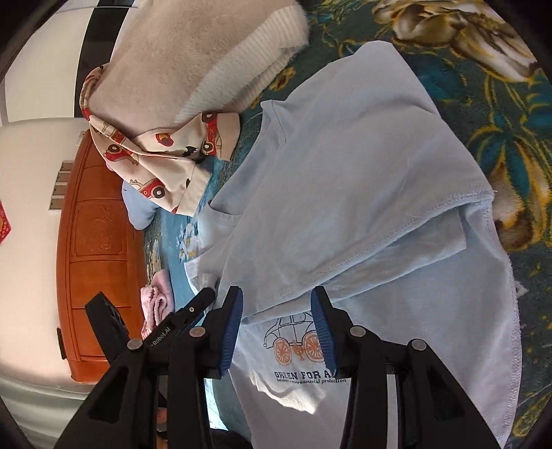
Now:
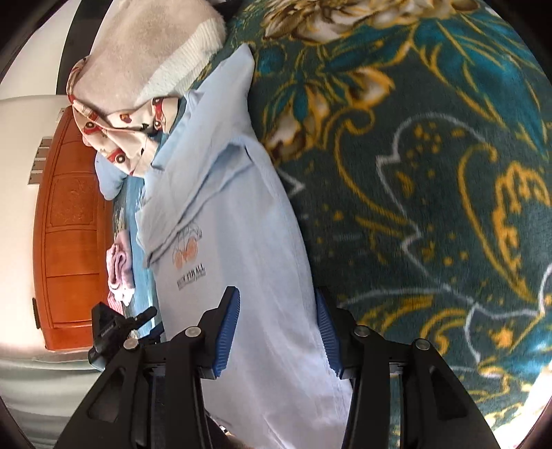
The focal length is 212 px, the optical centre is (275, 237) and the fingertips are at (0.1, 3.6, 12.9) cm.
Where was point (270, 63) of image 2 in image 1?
[438, 81]
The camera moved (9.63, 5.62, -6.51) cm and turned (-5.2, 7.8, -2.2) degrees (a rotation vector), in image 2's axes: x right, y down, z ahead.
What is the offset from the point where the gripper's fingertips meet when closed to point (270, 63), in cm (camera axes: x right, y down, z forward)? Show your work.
Match in image 1: (438, 81)
Lens distortion: too large to triangulate
Depth by eye ≈ 14.0 cm
Right of the camera ≈ -0.4 cm
Down from the camera ≈ -15.3 cm
From the fingertips = (right, down, depth) − fingertips = (-0.4, -15.3, 14.0) − (0.1, 3.6, 12.9) = (-0.5, -18.9, 1.1) cm
Would closing now pinch that exact spot? no
